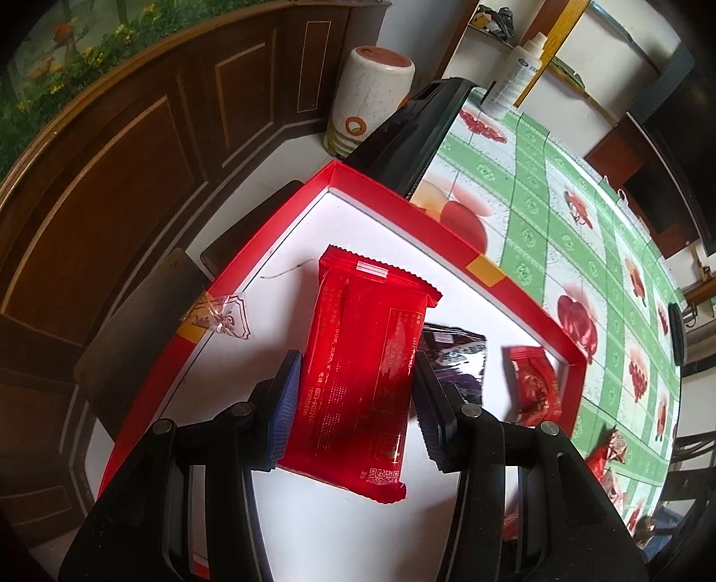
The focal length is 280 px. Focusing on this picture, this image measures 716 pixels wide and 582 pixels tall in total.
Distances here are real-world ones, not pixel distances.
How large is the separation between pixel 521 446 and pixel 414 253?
5.54 inches

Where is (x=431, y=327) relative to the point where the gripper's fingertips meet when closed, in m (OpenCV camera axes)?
(0.045, -0.015, 0.025)

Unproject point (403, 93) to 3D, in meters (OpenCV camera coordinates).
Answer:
(0.195, -0.795, 0.879)

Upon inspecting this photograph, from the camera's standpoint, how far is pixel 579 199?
1.006 ft

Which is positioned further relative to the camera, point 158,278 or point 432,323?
point 158,278

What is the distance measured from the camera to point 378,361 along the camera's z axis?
109 mm

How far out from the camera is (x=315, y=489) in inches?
4.75

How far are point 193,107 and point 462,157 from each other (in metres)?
0.767

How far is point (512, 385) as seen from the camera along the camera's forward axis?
170 mm

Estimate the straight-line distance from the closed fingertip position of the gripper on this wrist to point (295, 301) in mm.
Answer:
50

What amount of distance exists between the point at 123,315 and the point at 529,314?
569mm

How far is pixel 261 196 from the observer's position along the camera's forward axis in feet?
3.420

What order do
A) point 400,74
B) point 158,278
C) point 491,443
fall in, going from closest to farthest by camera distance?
point 491,443, point 158,278, point 400,74

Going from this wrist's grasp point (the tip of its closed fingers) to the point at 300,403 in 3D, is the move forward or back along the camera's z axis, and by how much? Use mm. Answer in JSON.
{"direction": "back", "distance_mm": 28}

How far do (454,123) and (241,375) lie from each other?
0.342 m

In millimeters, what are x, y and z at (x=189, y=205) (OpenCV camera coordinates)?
(-589, -311, 824)

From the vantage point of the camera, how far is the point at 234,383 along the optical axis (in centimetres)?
13.0

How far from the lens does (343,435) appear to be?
0.098 metres

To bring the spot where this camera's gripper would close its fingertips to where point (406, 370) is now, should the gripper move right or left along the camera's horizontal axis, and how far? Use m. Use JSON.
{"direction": "right", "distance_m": 0.021}

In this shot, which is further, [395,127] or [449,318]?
[395,127]

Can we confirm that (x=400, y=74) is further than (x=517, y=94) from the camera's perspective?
Yes

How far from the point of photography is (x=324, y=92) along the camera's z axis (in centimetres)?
103.7

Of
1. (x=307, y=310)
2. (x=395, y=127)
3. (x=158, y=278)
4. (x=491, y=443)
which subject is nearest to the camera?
(x=491, y=443)

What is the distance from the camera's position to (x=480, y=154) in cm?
26.5

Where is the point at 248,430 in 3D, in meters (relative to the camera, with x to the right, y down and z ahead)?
(-0.031, 0.040, 0.069)

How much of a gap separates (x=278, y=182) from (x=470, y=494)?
1212 millimetres
